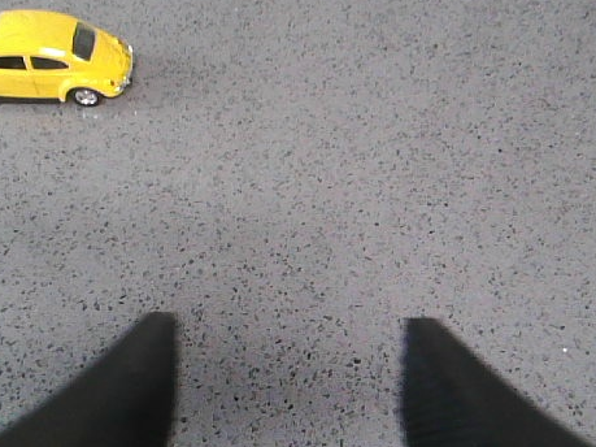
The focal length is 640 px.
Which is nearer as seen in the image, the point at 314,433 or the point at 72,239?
the point at 314,433

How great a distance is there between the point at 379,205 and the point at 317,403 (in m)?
0.111

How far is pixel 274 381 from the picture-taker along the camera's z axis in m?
0.289

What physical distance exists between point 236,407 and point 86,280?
0.097 meters

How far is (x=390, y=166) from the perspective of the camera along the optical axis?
0.356 m

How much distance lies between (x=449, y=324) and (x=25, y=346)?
0.197 m

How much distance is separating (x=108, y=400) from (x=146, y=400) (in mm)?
15

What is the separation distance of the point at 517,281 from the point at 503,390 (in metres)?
0.248

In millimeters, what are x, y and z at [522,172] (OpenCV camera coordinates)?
(126, -29, 360)

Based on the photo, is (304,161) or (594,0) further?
(594,0)

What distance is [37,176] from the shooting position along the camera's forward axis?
0.339 m

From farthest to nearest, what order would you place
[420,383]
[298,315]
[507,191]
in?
[507,191] > [298,315] > [420,383]

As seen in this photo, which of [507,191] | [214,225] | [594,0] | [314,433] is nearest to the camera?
[314,433]

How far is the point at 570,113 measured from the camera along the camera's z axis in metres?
0.386

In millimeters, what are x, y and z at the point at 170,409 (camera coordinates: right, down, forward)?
(-22, 33, 114)

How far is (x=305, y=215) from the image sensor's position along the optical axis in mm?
336

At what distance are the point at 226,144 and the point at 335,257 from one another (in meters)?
0.092

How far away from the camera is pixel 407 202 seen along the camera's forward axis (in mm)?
345

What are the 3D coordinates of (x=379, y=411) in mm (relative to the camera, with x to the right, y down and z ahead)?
(36, 83, 285)

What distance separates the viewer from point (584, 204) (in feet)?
1.153

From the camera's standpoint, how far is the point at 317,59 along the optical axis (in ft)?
1.299

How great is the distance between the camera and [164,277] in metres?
0.312

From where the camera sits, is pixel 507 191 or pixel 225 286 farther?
pixel 507 191
